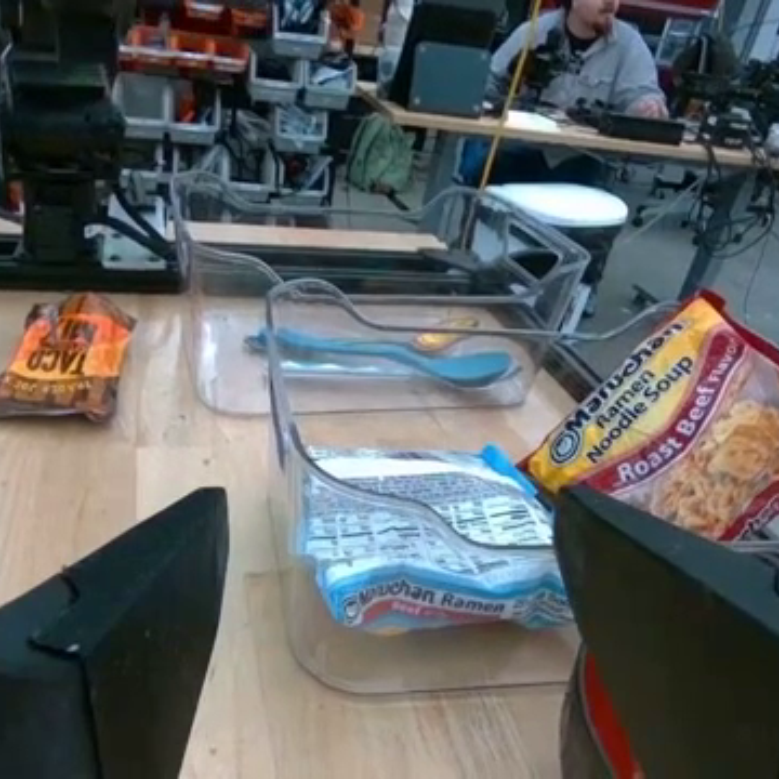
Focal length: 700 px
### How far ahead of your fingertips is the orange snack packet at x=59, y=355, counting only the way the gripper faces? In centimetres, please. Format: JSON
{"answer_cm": 31.4}

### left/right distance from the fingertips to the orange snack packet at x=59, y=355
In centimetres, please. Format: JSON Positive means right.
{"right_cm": -17.3}

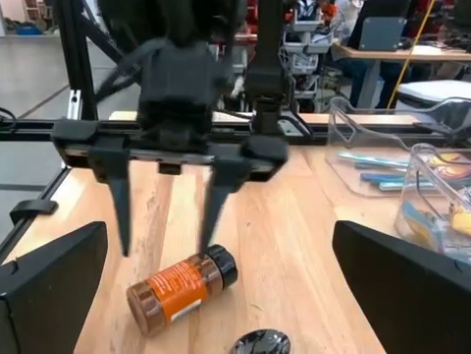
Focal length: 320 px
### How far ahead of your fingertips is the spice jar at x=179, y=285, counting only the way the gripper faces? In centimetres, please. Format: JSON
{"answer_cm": 13.6}

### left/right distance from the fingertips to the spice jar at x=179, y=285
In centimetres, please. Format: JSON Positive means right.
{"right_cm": -2.0}

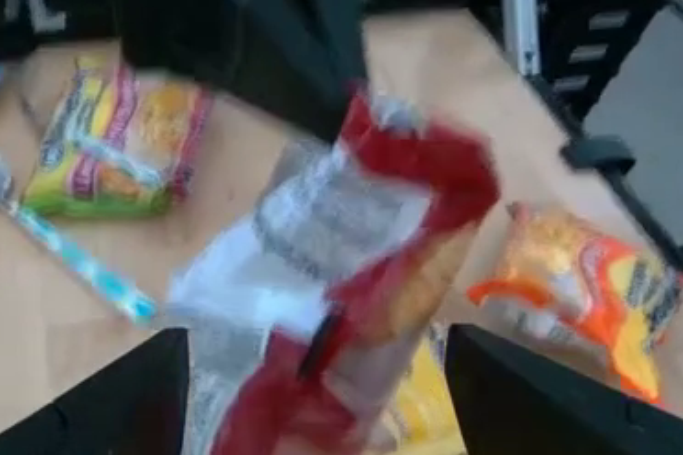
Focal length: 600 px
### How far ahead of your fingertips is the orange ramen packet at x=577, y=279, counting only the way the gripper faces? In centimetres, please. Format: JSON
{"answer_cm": 19.8}

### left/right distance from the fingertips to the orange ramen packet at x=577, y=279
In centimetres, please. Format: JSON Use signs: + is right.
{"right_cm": 16.2}

